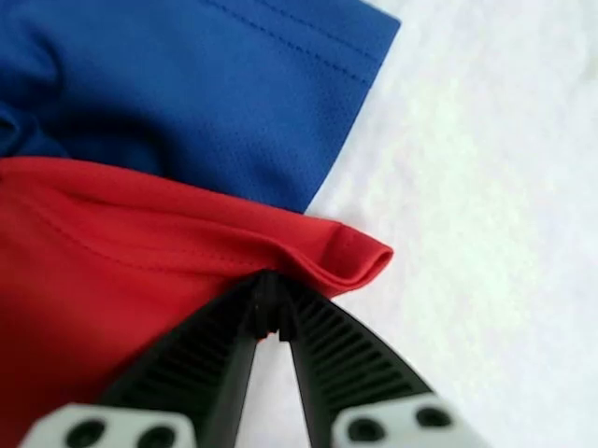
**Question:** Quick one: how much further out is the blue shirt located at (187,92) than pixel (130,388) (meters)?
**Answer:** 0.028

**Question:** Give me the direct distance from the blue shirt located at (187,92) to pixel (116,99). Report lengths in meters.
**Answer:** 0.018

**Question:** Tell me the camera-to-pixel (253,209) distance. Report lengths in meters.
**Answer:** 0.125

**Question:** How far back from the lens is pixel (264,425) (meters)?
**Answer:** 0.147

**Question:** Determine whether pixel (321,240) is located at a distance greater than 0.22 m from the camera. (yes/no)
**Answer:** No

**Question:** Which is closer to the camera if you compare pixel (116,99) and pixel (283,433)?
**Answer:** pixel (116,99)

